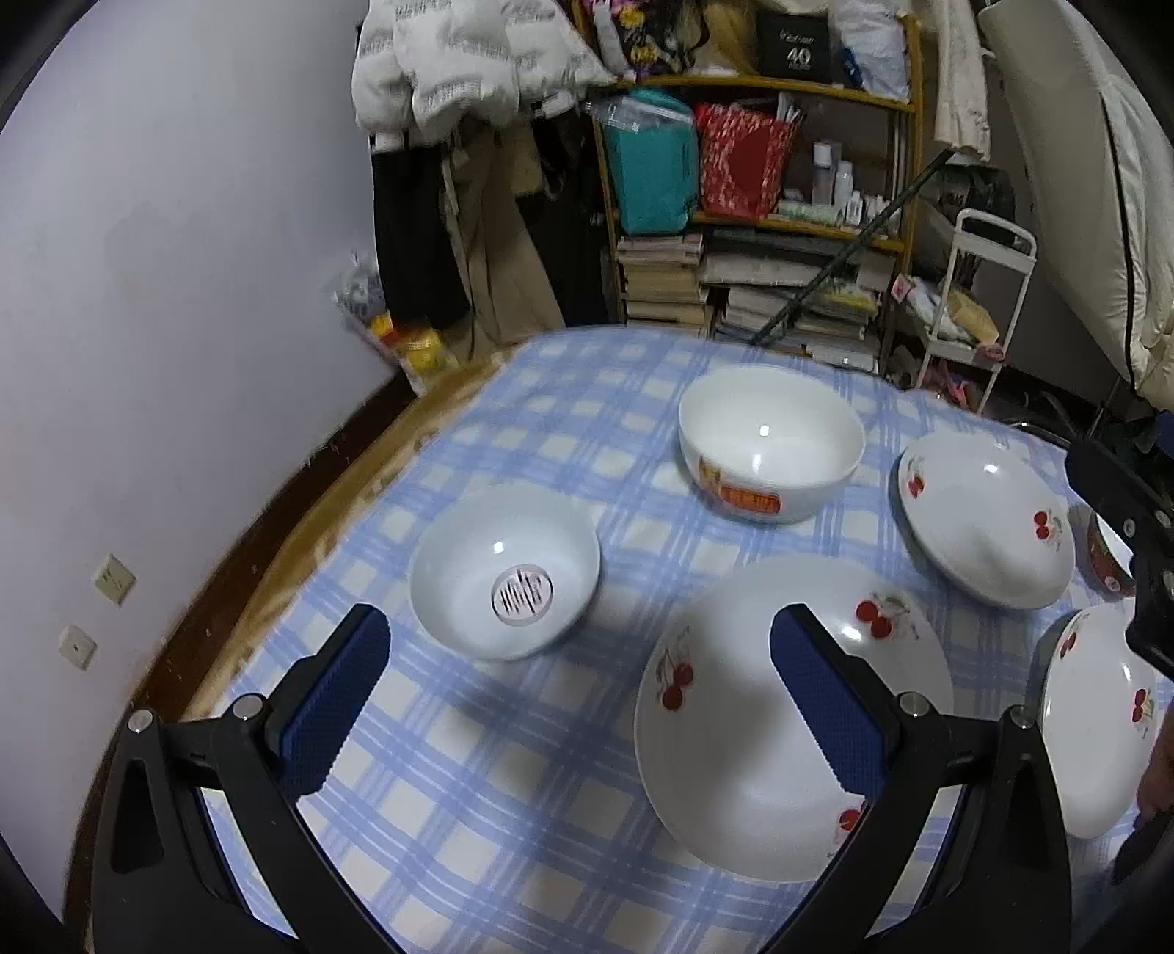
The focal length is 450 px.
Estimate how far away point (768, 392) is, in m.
0.332
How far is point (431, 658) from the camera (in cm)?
26.3
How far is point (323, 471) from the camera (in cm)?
104.4
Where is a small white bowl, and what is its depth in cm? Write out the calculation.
Location: (503, 571)
Endpoints: (444, 512), (564, 631)
Span in pixels = √((564 - 444)² + (631 - 512)²) = 169 px
Actual span ≈ 10.5 cm
Depth = focal length · actual span / span in pixels = 450 · 10.5 / 169 = 28.0 cm
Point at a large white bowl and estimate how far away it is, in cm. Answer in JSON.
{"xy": [772, 442], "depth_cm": 33.7}
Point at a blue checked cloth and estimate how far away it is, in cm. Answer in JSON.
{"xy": [483, 806], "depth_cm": 19.2}
